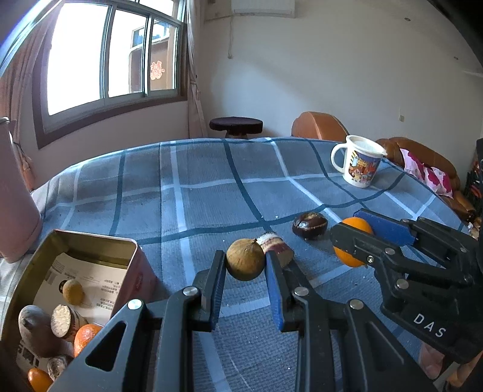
Based on the image, is the small brown fruit at (x=245, y=256) less than 4 centimeters across? Answer: Yes.
Tell me: is the small brown fruit at (x=245, y=256) closer to or farther from the camera than the white printed mug? Answer: Closer.
in this photo, which way does the small brown fruit at (x=245, y=256) have to slide to end up at the white printed mug: right or left? Answer: Right.
I need the image direction: is the white printed mug up or down from the small brown fruit at (x=245, y=256) in this shot? Answer: Up.
